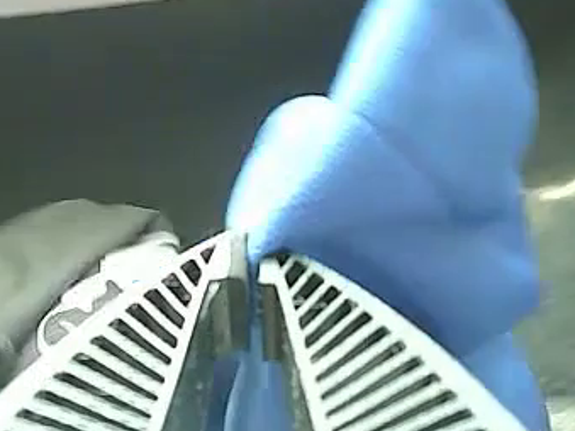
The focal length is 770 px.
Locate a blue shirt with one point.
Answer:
(411,163)

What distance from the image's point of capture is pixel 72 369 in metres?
0.10

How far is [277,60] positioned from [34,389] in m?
0.52

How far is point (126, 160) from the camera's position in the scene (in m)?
0.59

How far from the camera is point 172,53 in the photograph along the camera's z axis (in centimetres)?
63.6

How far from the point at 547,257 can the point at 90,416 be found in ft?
1.20

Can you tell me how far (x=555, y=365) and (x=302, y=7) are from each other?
0.35 m

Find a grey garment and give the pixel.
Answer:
(19, 299)

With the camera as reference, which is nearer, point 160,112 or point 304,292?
point 304,292

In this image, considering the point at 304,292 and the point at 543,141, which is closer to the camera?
the point at 304,292

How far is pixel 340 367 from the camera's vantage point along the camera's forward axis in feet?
0.33

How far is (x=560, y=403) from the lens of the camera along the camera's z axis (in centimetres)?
38.0

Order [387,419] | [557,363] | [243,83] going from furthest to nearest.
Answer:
1. [243,83]
2. [557,363]
3. [387,419]

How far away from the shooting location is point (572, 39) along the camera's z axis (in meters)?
0.50

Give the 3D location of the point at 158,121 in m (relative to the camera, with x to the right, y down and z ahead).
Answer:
(-0.101, -0.074, 0.602)

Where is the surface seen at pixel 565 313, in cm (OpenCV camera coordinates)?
(14.3, 5.0, 40.2)

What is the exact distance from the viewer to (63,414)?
0.302ft

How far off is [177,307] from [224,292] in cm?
1.1

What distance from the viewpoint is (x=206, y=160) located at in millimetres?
565
